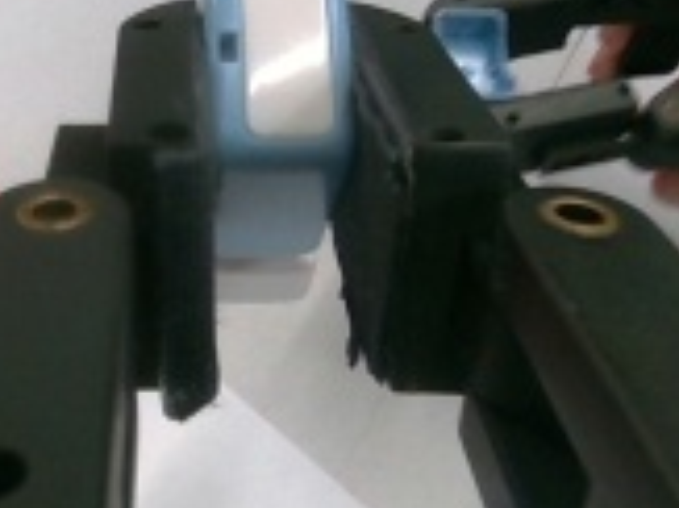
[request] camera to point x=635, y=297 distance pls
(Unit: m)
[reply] Around 0.072 metres.
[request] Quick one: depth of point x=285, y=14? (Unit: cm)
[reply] 10.1 centimetres.
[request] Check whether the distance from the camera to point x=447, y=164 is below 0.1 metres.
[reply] yes
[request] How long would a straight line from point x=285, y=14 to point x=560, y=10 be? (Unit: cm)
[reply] Approximately 14.8 centimetres.
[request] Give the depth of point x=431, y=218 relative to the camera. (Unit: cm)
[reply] It's roughly 8.7 centimetres from the lens.
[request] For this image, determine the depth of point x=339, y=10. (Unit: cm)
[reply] Roughly 10.2 centimetres.
